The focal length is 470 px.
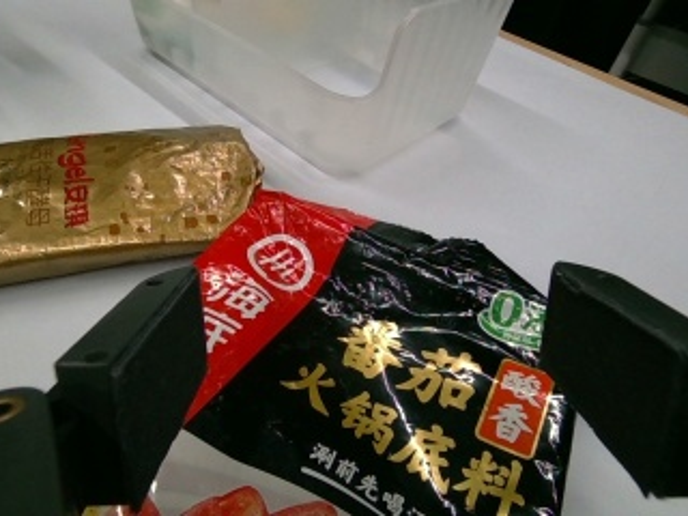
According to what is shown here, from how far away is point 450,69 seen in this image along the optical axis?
0.857ft

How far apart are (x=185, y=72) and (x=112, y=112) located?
0.059 m

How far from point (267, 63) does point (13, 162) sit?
127mm

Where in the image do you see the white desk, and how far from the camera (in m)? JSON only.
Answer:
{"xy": [631, 183], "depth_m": 0.297}

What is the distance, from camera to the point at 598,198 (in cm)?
28.2

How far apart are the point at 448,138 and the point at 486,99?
0.232 ft

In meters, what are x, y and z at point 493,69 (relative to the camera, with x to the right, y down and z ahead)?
(0.124, -0.156, 0.389)

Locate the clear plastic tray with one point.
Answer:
(353,87)

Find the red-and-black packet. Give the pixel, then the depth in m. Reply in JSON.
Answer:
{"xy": [385, 364], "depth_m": 0.160}

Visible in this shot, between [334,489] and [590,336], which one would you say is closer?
[590,336]

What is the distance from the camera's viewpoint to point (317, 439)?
0.440ft

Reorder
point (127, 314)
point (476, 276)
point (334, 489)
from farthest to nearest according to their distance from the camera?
point (476, 276) → point (334, 489) → point (127, 314)

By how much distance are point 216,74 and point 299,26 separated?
0.077 metres

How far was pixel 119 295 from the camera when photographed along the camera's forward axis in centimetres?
19.2

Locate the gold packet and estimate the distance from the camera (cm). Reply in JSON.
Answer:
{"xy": [61, 203], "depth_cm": 19.0}

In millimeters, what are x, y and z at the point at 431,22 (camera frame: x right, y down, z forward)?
(40, -107, 213)

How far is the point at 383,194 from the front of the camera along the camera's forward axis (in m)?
0.259

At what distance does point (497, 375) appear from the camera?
0.155 metres

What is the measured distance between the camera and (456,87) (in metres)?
0.285

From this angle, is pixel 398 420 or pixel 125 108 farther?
pixel 125 108

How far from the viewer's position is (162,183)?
20.4cm
